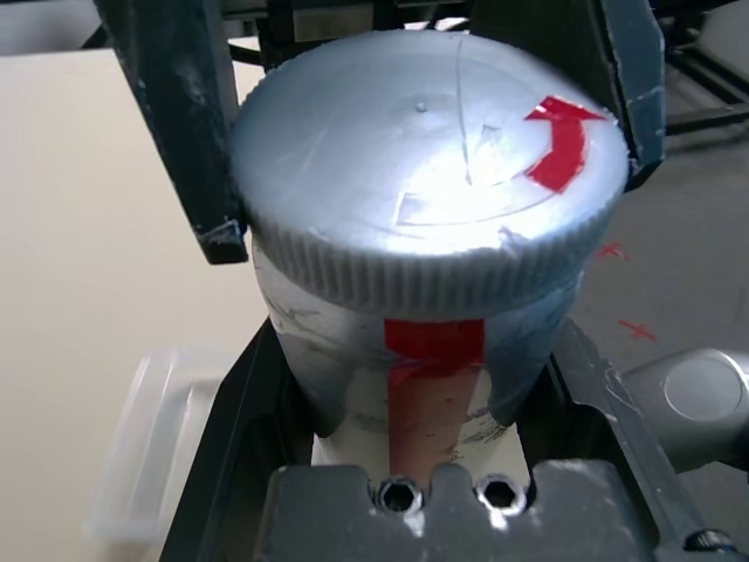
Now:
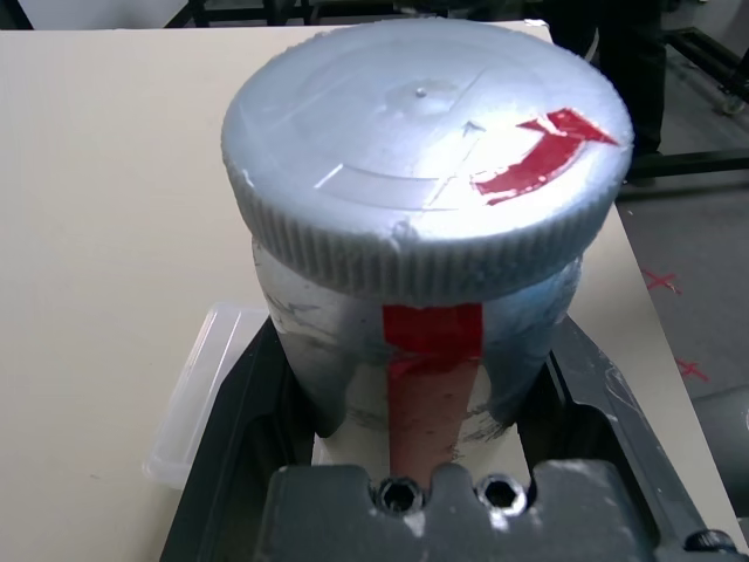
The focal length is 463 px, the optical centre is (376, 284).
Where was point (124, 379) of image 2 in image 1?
[61, 439]
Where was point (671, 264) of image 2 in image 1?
[616, 232]
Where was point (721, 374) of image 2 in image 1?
[668, 333]
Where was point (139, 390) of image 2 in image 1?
[77, 448]
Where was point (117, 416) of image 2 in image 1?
[56, 478]
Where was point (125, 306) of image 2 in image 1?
[57, 361]
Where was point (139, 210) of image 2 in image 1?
[65, 257]
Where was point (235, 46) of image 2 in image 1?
hidden
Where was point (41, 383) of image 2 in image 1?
out of view
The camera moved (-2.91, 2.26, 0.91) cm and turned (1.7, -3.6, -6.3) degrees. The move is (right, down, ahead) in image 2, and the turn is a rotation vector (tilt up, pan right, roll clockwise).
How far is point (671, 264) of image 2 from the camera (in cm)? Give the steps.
In image 1: (616, 232)
Lens distortion: small
Without the rotation = (616, 232) rotated by (-1.7, 3.6, 6.3) degrees = (657, 273)
Parallax in x = 657 - 671 = -14 px
Pixels from centre = 657 - 376 = 281 px
Depth = (focal length * move right - pixels from centre * move ahead) / parallax = (463 * (-2.91) - 281 * 0.91) / (-14) = (-1347.33 - 255.71) / (-14) = -1603.04 / (-14) = 114.5 cm
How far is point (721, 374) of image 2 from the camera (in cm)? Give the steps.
In image 1: (668, 333)
Lens distortion: small
Without the rotation = (668, 333) rotated by (-1.7, 3.6, 6.3) degrees = (703, 384)
Parallax in x = 703 - 721 = -18 px
Pixels from centre = 703 - 376 = 327 px
Depth = (focal length * move right - pixels from centre * move ahead) / parallax = (463 * (-2.91) - 327 * 0.91) / (-18) = (-1347.33 - 297.57) / (-18) = -1644.9 / (-18) = 91.4 cm
